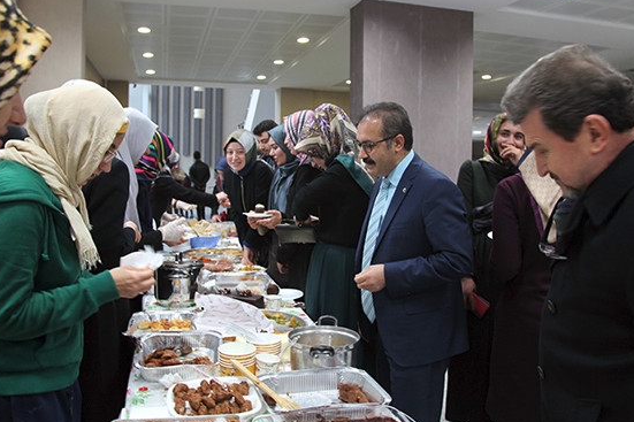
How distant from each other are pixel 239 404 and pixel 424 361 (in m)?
0.80

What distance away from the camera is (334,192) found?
2483 mm

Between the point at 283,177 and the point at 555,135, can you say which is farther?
the point at 283,177

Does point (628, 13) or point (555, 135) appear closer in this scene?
point (555, 135)

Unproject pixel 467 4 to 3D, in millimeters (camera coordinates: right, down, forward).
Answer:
(1654, -2277, 5661)

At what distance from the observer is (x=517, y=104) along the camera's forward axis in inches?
44.0

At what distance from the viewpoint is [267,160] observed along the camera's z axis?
529 centimetres

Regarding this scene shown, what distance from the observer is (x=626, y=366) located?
96 centimetres

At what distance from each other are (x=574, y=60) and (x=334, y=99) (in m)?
10.5

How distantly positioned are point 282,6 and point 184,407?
201 inches

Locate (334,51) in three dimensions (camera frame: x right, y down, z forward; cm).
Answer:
(26, -242, 774)

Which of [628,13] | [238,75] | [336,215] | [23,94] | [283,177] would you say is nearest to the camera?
[336,215]

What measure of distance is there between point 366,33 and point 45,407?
5.07 metres

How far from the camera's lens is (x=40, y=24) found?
494cm

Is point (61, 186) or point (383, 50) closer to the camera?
point (61, 186)

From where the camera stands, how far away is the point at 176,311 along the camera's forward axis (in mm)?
2256

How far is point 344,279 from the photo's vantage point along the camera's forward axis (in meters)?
2.54

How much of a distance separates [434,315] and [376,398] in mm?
609

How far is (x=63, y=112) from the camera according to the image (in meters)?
1.37

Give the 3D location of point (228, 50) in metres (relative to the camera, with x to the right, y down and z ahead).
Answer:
(-1.34, -2.43, 7.66)

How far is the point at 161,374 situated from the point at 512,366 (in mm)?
1366

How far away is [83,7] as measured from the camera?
496 cm

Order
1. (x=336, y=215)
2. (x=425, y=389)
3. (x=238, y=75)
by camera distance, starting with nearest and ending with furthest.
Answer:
(x=425, y=389)
(x=336, y=215)
(x=238, y=75)
